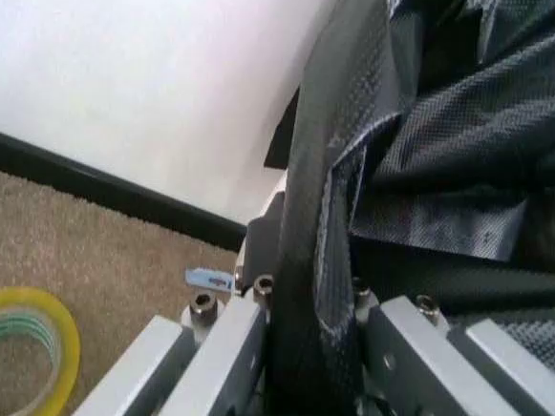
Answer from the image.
camera depth of the spot at pixel 487,127	142 millimetres.
the wrinkled bag seen at 458,124 depth from viewpoint	146 millimetres.
the yellow tape roll seen at 10,364 camera distance	312 millimetres.
greater camera distance (the spot at pixel 192,145, the spot at pixel 492,333)	The spot at pixel 192,145.
Distance (the yellow tape roll seen at 10,364, the wrinkled bag seen at 458,124)	431 millimetres.
